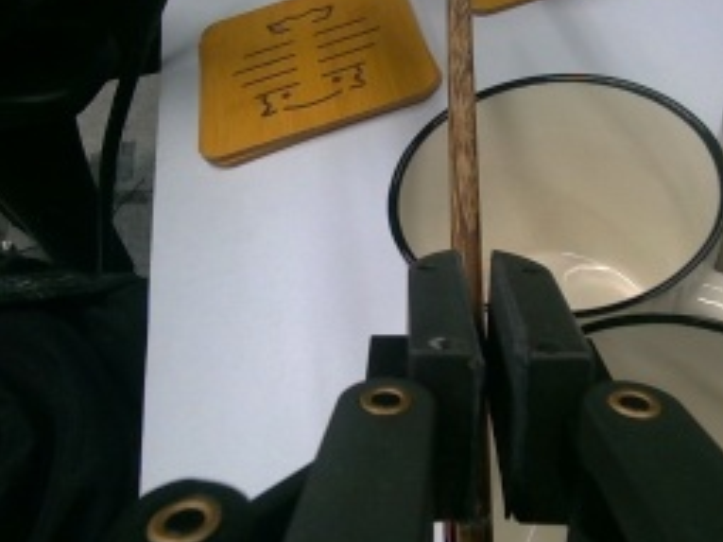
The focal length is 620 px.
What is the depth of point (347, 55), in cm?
37.0
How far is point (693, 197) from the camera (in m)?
0.17
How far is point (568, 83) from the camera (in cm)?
18.5
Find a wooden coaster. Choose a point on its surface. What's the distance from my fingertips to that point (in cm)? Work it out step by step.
Where the fingertips would meet: pixel (462, 291), depth ≈ 11.2 cm
Wooden coaster: pixel (316, 63), depth ≈ 37.2 cm
Forward = object depth − fingertip depth = 37.2 − 11.2 = 26.0 cm
Right of the fingertips ≈ -6.8 cm
Down from the fingertips ≈ -12.2 cm
Distance = √(forward² + right² + down²) = √(26.0² + (-6.8)² + (-12.2)²) = 29.5 cm
